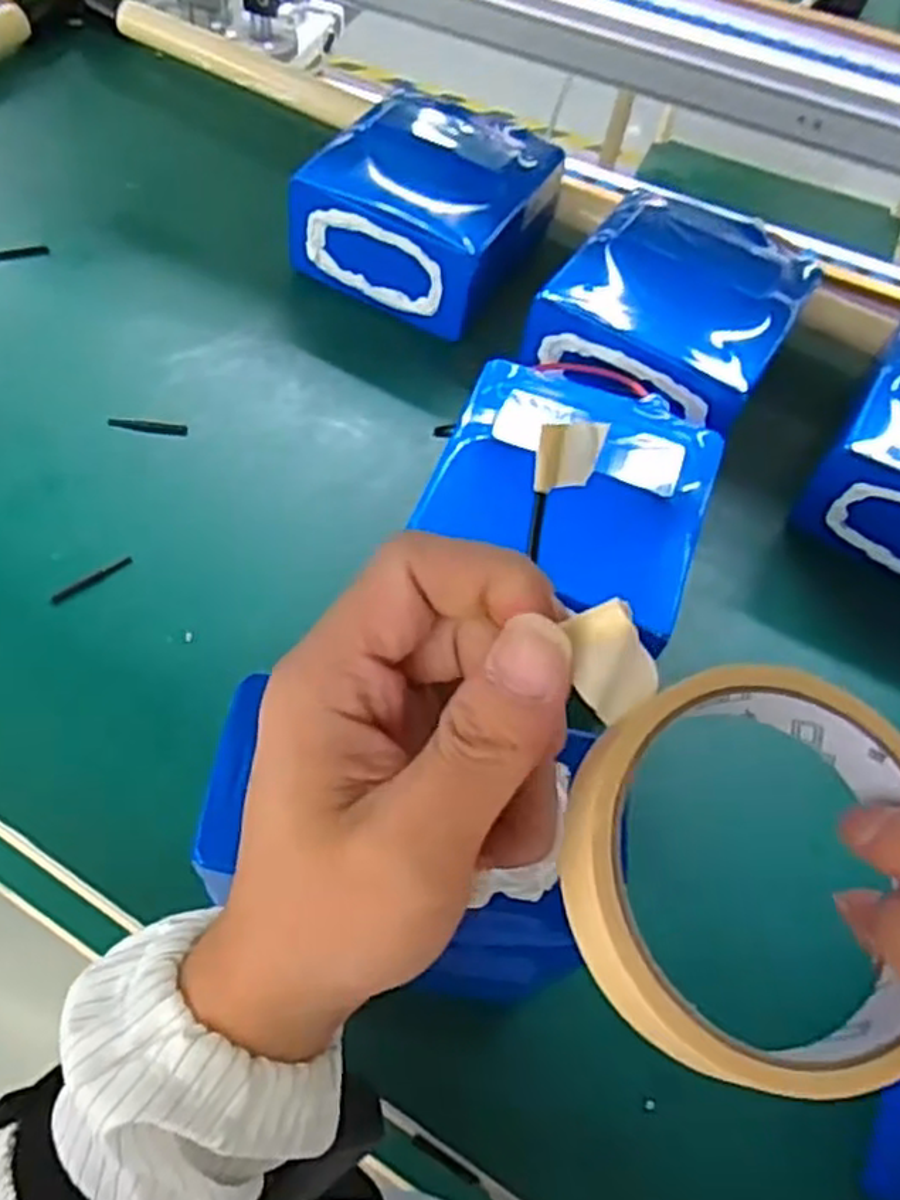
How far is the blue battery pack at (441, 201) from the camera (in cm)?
63.4
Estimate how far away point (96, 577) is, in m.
0.512
